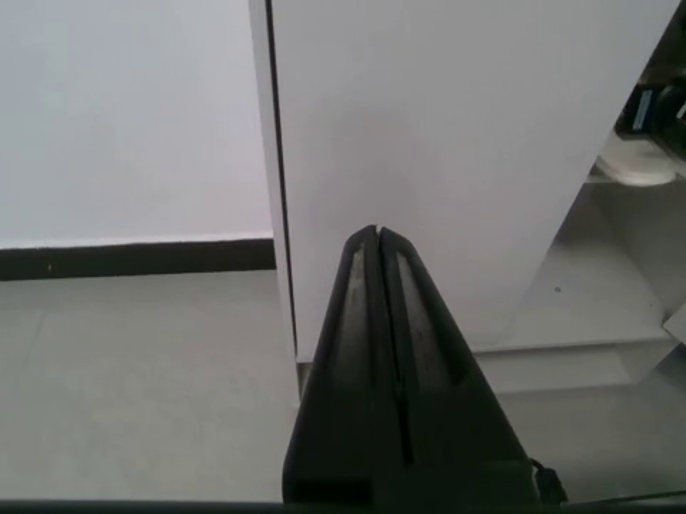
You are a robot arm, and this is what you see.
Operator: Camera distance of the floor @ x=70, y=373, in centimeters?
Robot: About 66.8 cm.
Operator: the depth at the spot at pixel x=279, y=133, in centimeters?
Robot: About 31.0 cm.
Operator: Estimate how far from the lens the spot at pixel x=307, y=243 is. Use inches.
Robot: About 15.3 in.
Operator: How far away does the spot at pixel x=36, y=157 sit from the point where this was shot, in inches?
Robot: About 24.3 in.
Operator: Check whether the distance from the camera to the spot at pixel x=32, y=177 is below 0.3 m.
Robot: No.
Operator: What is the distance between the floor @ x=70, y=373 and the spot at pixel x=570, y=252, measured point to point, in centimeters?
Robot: About 74.5 cm.
